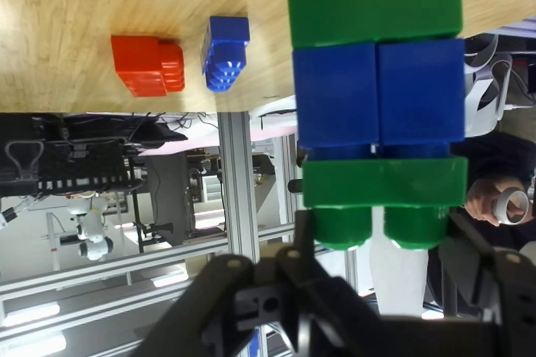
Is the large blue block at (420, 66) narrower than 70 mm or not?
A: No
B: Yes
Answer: B: Yes
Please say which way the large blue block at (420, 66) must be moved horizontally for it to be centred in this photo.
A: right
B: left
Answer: B: left
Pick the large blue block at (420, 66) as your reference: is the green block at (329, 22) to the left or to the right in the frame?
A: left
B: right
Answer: A: left
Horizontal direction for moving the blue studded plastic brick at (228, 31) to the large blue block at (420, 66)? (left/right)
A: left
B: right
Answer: B: right
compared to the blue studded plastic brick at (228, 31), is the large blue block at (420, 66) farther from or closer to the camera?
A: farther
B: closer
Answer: B: closer
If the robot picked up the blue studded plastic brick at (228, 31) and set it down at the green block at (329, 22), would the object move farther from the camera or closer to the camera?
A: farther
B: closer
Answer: B: closer
